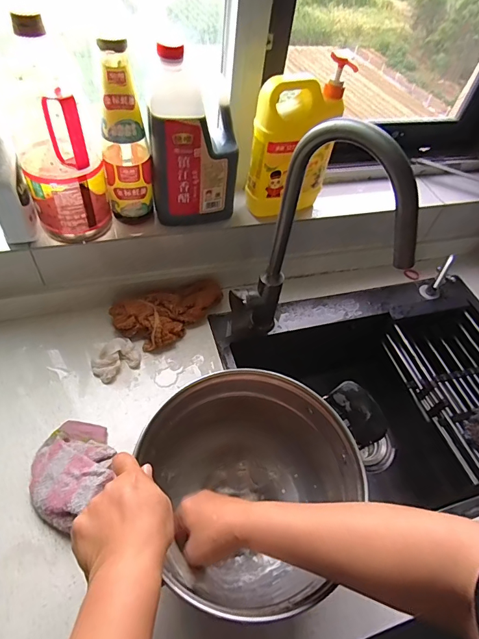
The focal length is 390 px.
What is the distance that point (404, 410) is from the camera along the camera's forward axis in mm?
1017

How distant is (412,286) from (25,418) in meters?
0.806

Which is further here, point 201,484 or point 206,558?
point 201,484

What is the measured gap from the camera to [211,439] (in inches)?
21.97

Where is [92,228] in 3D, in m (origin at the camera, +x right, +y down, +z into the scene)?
(-0.238, -0.147, 0.634)

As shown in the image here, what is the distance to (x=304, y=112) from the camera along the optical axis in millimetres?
604

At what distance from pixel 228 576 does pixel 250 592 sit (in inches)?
1.34

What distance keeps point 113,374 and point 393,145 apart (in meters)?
0.516

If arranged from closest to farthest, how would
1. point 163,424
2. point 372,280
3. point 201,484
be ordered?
point 163,424 → point 201,484 → point 372,280

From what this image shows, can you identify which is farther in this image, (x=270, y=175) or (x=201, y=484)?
(x=270, y=175)

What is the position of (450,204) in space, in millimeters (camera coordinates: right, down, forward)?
(449, -245, 833)

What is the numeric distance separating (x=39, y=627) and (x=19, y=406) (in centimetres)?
29.0

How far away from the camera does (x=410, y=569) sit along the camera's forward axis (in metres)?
0.288

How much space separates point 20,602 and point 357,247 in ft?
2.587

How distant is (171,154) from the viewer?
1.911 feet

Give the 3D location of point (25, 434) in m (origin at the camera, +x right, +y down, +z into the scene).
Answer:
(-0.315, 0.170, 0.577)

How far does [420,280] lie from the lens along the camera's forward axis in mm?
895

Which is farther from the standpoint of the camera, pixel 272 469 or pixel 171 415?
pixel 272 469

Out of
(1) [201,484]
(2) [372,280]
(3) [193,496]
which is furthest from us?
(2) [372,280]

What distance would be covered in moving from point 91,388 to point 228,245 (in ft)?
1.172

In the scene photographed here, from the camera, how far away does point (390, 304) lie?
2.742 feet

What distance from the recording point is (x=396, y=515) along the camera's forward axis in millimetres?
310

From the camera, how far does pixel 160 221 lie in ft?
2.309
